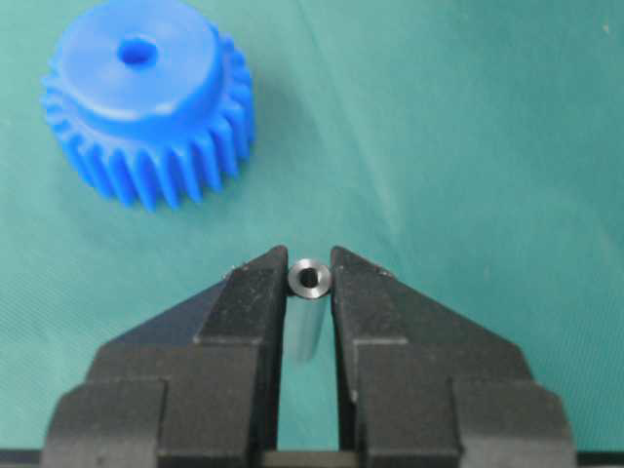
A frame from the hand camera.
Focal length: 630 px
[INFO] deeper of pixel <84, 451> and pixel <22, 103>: pixel <22, 103>
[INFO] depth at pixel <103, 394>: 0.081 m
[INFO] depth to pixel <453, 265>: 0.243 m
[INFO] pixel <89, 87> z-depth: 0.224 m
